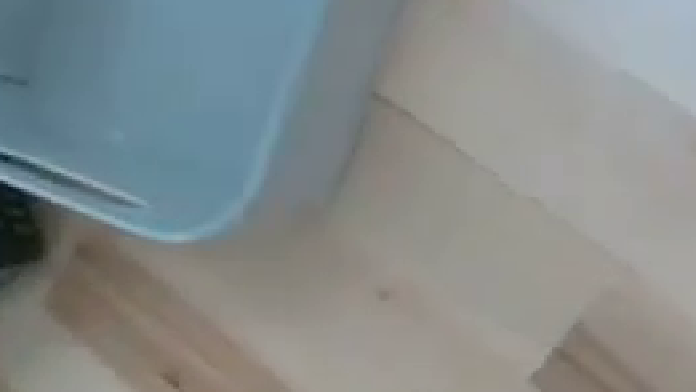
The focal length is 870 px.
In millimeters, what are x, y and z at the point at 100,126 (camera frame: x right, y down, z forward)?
(-90, -25, 310)

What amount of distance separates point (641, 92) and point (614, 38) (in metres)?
0.02

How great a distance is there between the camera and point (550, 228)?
264mm

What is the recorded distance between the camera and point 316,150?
0.869 feet

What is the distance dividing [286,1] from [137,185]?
7.8 centimetres

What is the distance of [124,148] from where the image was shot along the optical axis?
1.005 ft

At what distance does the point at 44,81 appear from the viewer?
0.32 m

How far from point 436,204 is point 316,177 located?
38 mm

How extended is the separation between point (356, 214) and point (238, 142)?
0.157 feet

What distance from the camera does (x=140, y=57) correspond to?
1.005 feet

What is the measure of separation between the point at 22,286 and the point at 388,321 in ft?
0.47

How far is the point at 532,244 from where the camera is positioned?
265 mm

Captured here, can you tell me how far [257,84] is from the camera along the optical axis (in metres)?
0.29

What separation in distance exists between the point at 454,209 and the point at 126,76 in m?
0.12

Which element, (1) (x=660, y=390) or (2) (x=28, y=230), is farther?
(2) (x=28, y=230)

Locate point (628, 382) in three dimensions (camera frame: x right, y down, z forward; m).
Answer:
(0.080, 0.054, 0.255)

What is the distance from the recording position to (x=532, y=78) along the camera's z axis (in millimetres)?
268

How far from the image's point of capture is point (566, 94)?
265 millimetres

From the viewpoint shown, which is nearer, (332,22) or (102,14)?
(332,22)

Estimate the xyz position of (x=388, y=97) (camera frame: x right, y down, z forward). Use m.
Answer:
(0.011, -0.030, 0.280)
